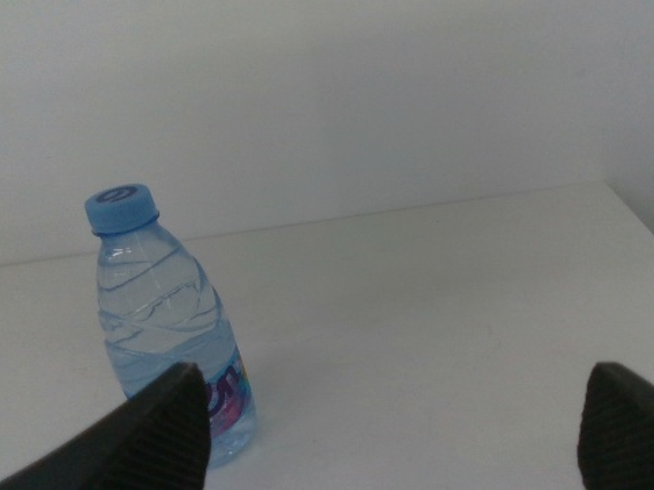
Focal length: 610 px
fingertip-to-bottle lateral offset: left by 10.6cm
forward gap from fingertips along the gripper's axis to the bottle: 18.0cm
